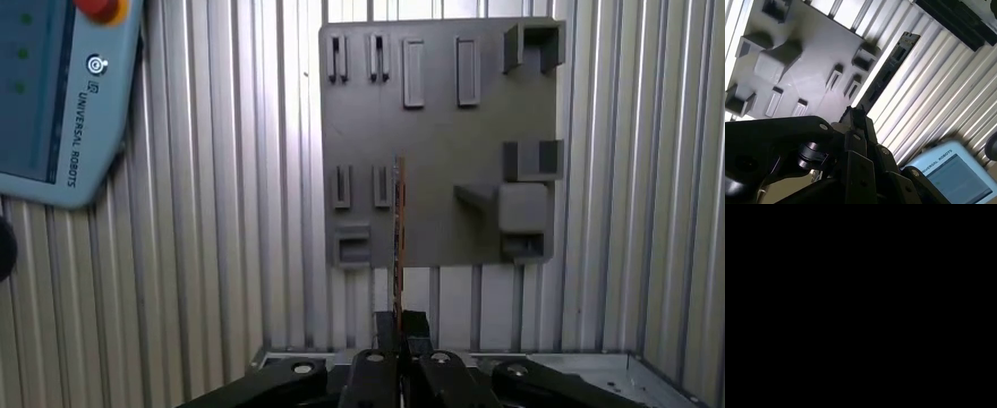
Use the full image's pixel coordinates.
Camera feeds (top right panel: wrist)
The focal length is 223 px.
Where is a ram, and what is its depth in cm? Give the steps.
Pixel: (891, 67)
Edges: (863, 108), (912, 33)
Apparent size = √((912 - 863)² + (108 - 33)²) = 90 px
Actual size ≈ 6.1 cm
Distance = focal length × actual size / apparent size = 223 × 6.1 / 90 = 15.1 cm
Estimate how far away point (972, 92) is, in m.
0.409
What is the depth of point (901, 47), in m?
0.154
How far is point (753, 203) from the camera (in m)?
0.069
